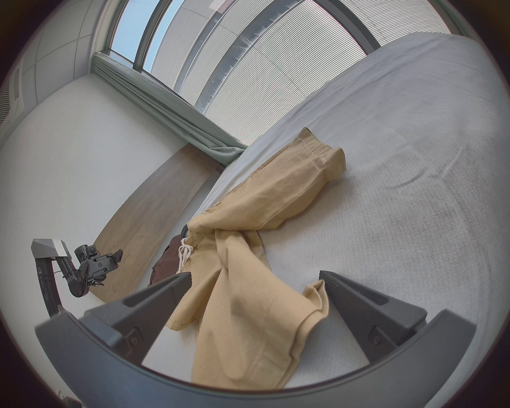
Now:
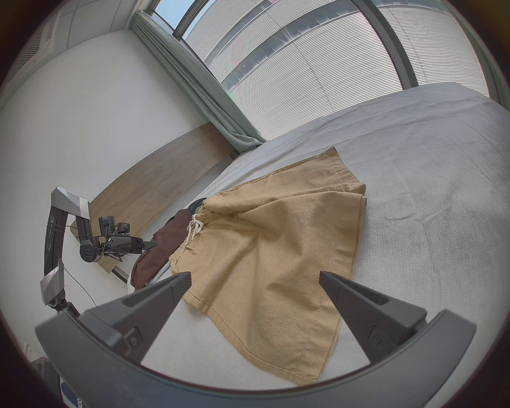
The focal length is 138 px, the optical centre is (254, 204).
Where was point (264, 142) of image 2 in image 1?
[245, 148]
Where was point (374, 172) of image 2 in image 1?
[356, 137]
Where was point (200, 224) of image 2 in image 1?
[189, 248]
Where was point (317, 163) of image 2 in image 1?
[292, 150]
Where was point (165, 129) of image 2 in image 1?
[147, 160]
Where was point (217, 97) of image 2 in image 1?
[190, 117]
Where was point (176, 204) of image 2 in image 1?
[173, 232]
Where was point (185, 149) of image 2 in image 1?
[170, 175]
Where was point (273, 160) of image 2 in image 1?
[252, 162]
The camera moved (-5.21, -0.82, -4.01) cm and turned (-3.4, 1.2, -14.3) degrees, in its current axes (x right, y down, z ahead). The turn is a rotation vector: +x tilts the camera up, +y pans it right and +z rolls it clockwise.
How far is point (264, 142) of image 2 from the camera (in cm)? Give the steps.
Same point in image 1: (245, 148)
Lens distortion: small
With the camera's turn undone = (245, 148) rotated by (3.4, -1.2, 14.3) degrees = (257, 137)
Parallax in x = 257 - 264 = -7 px, too small to triangulate
Depth by eye ≈ 120.8 cm
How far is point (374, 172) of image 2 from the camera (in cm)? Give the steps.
Same point in image 1: (356, 137)
Lens distortion: too large to triangulate
Depth by eye ≈ 18.6 cm
